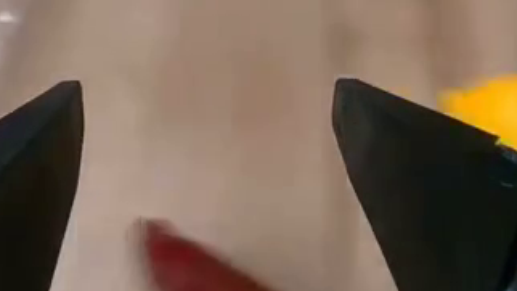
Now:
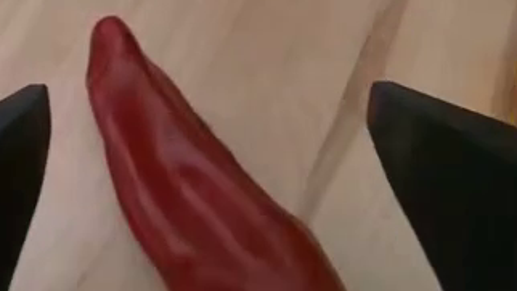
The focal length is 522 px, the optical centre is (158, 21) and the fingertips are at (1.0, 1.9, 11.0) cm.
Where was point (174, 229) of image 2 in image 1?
out of view
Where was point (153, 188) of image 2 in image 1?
out of view
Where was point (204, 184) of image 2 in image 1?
out of view
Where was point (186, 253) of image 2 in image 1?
out of view
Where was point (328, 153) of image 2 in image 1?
[339, 259]
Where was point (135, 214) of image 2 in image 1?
out of view
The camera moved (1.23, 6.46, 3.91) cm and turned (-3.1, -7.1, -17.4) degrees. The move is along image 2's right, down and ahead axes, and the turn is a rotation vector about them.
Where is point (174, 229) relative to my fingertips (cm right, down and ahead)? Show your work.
Match in image 1: out of view, so can't triangulate
Depth ≈ 13.6 cm
Right of the camera = (x − centre x) × depth / focal length = (174 − 158) × 13.6 / 522 = 0.4 cm
Down from the camera = (y − centre y) × depth / focal length = (229 − 21) × 13.6 / 522 = 5.4 cm
Offset = (right, down, depth) − fingertips = (0.4, 5.4, 13.6) − (1.0, 1.9, 11.0) = (-0.6, 3.5, 2.6) cm
Would closing now pinch that exact spot? no
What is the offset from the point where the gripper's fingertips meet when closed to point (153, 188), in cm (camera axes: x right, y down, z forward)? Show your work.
Match in image 1: out of view, so can't triangulate
Depth ≈ 14.2 cm
Right of the camera = (x − centre x) × depth / focal length = (153 − 158) × 14.2 / 522 = -0.1 cm
Down from the camera = (y − centre y) × depth / focal length = (188 − 21) × 14.2 / 522 = 4.5 cm
Offset = (right, down, depth) − fingertips = (-0.1, 4.5, 14.2) − (1.0, 1.9, 11.0) = (-1.1, 2.6, 3.2) cm
Would closing now pinch that exact spot? no
